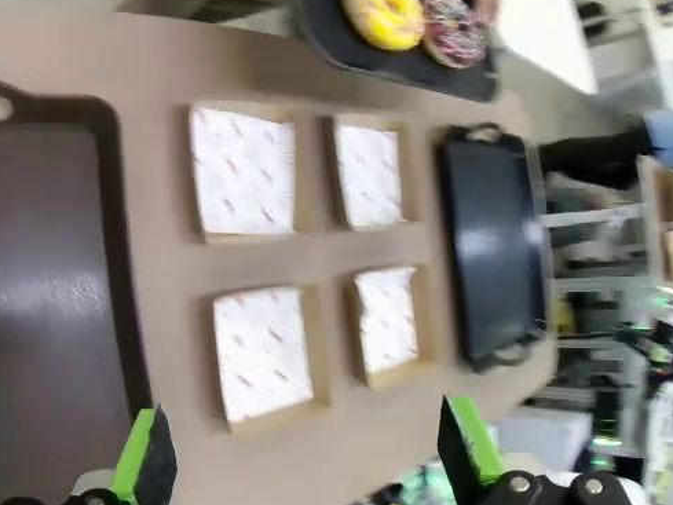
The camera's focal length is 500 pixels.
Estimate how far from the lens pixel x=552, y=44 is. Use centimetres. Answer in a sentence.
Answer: In this image, the depth of pixel x=552, y=44 is roughly 118.9 centimetres.
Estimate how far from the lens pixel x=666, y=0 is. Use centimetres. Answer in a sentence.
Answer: In this image, the depth of pixel x=666, y=0 is roughly 321.1 centimetres.
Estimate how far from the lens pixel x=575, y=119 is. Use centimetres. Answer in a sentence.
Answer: In this image, the depth of pixel x=575, y=119 is roughly 344.8 centimetres.
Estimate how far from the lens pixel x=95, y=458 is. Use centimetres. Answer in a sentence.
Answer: In this image, the depth of pixel x=95, y=458 is roughly 39.8 centimetres.
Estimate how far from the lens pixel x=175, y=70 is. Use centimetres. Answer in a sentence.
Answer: In this image, the depth of pixel x=175, y=70 is roughly 48.8 centimetres.
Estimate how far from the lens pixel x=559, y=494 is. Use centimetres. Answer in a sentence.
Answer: In this image, the depth of pixel x=559, y=494 is roughly 9.1 centimetres.
